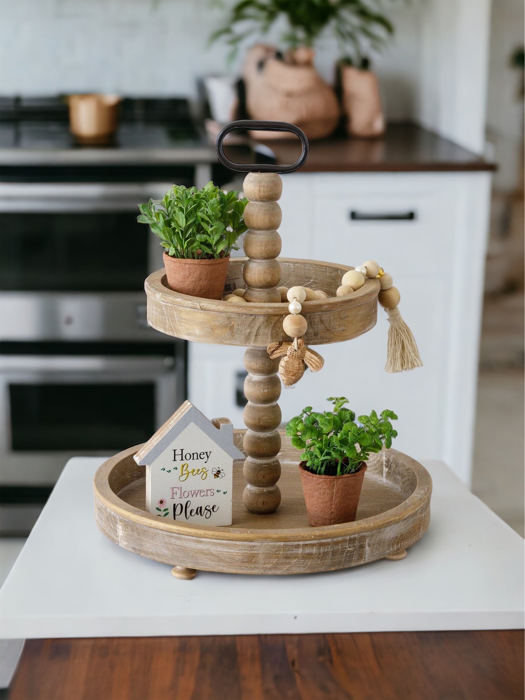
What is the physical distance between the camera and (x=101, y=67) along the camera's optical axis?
2.78 meters

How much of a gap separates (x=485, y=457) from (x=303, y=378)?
109 centimetres

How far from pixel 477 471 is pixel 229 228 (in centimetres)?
180

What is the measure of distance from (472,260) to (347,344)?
413 millimetres

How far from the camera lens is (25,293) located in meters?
2.23

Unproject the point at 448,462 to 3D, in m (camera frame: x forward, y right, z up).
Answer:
(2.35, 0.55, -0.33)

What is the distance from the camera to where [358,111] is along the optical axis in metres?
2.57

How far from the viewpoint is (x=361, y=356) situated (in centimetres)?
224

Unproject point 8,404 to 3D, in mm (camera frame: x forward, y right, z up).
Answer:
(2318, -736, -158)

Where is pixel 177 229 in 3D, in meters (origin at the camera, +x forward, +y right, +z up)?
(0.84, -0.09, 0.13)

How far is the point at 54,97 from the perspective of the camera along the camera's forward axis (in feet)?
9.10

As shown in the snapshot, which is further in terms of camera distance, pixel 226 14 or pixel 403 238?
pixel 226 14

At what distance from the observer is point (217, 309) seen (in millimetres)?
785

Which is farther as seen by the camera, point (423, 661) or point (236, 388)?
point (236, 388)

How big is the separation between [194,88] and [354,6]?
0.61 m

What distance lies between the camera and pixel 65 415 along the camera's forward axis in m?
2.32

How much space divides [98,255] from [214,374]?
46 centimetres

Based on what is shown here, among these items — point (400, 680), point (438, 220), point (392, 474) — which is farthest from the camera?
point (438, 220)

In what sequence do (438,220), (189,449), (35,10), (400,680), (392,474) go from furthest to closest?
1. (35,10)
2. (438,220)
3. (392,474)
4. (189,449)
5. (400,680)

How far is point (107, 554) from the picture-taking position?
87cm

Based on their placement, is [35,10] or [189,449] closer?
[189,449]

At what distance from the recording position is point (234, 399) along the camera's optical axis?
224cm

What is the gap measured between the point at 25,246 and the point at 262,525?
1518mm
